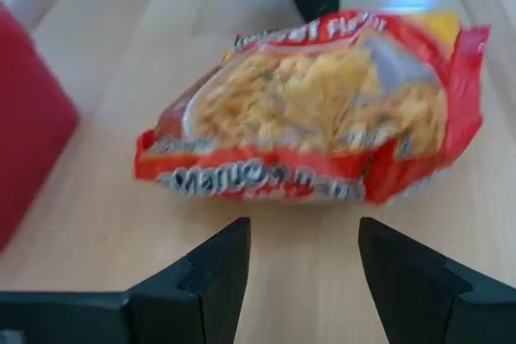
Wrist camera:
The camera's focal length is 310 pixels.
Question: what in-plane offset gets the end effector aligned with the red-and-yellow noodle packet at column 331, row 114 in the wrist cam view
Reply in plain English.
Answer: The sideways and vertical offset from the gripper's axis to the red-and-yellow noodle packet at column 331, row 114 is 1.0 centimeters right and 3.8 centimeters up.

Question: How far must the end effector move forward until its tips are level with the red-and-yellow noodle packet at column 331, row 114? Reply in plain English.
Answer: Along where the gripper points, the separation between its tips and the red-and-yellow noodle packet at column 331, row 114 is 1.8 centimeters.

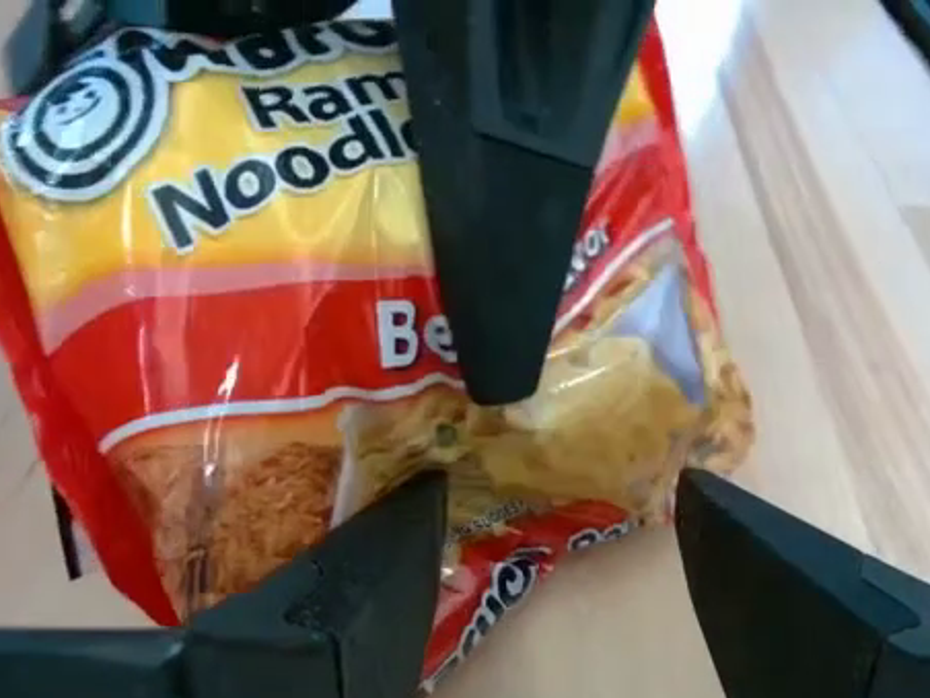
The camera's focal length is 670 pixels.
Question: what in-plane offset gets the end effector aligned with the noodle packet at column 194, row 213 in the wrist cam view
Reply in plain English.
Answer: The sideways and vertical offset from the gripper's axis to the noodle packet at column 194, row 213 is 5.0 centimeters left and 4.6 centimeters up.

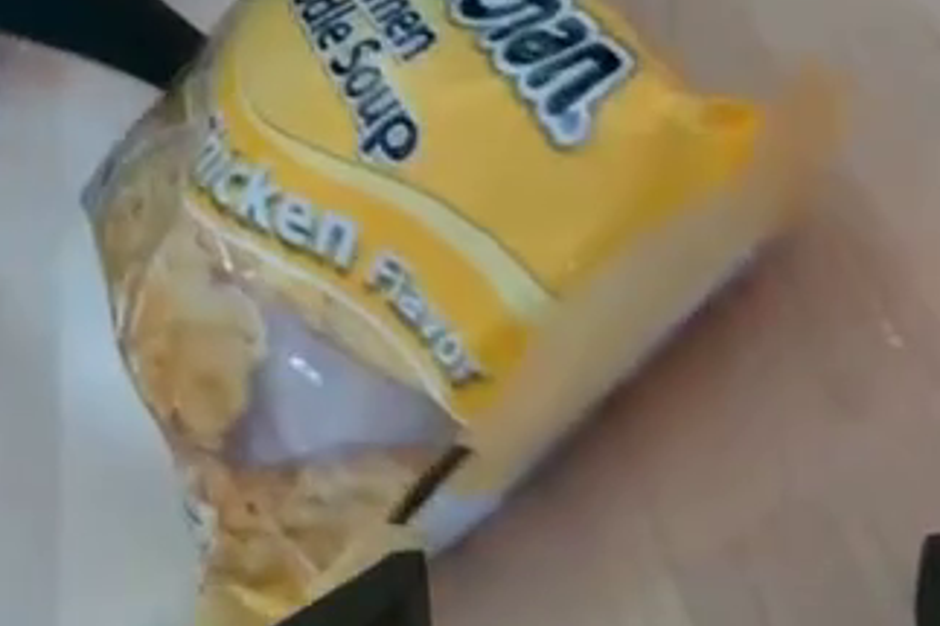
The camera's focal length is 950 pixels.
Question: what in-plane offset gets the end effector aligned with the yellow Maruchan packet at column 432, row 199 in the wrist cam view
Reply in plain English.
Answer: The sideways and vertical offset from the gripper's axis to the yellow Maruchan packet at column 432, row 199 is 3.0 centimeters left and 4.2 centimeters up.

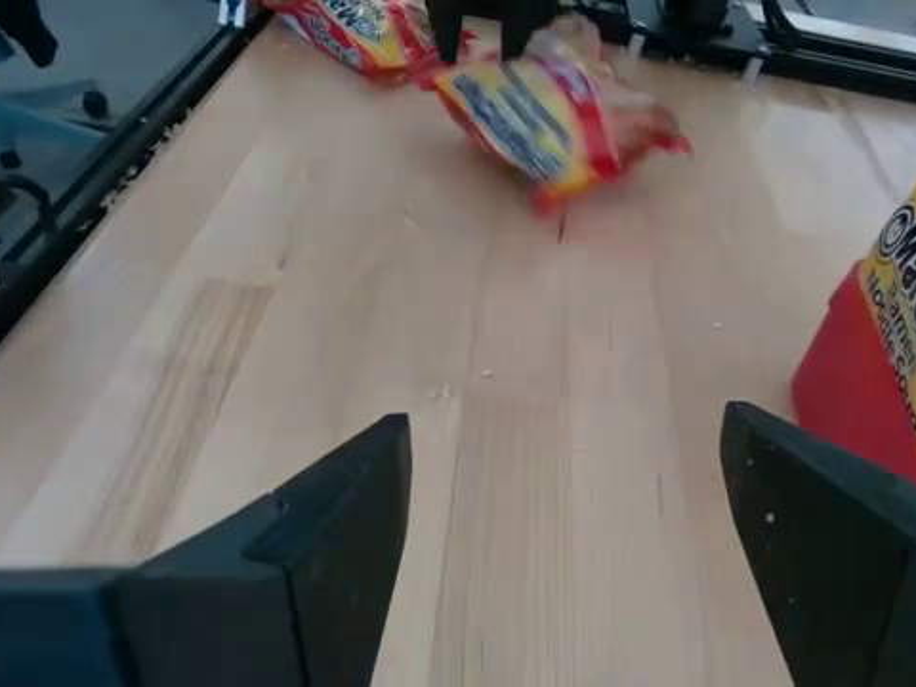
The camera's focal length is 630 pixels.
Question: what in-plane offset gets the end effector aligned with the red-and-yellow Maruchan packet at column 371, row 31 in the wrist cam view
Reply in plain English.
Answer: The sideways and vertical offset from the gripper's axis to the red-and-yellow Maruchan packet at column 371, row 31 is 9.7 centimeters left and 10.9 centimeters up.

